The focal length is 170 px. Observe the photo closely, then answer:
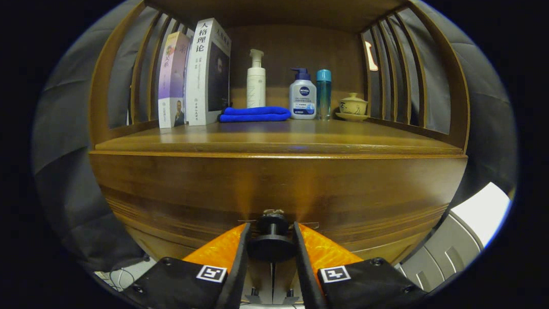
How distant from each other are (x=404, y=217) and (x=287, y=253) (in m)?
0.148

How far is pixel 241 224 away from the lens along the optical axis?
13.6 cm

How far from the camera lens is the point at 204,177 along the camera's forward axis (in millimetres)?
130

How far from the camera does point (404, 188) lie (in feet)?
0.422

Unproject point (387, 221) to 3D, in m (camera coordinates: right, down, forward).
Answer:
(0.125, 0.084, 0.140)

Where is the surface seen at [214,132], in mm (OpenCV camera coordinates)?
(-74, -32, 193)

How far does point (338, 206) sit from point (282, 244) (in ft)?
0.204

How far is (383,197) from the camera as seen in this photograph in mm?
132

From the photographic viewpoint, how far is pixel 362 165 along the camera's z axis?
124mm

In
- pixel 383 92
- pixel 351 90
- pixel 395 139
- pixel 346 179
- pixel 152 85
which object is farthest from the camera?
pixel 351 90

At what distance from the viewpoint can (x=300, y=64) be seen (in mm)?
418

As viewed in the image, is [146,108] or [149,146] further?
[146,108]

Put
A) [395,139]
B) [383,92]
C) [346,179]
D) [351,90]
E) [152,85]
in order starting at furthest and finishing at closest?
[351,90]
[383,92]
[152,85]
[395,139]
[346,179]

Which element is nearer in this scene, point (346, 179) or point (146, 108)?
point (346, 179)

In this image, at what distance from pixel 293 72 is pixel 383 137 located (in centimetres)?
36.2

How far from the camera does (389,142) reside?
0.142 metres

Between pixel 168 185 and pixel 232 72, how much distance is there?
42.0 cm

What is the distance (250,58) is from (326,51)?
233 mm

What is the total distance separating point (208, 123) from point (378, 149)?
27.2cm

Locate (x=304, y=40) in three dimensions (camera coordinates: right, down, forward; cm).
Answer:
(9.0, -40.5, 39.1)

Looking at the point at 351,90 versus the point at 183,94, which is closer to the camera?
the point at 183,94

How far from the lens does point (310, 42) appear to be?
0.393 metres

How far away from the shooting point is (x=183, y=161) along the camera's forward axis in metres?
0.127
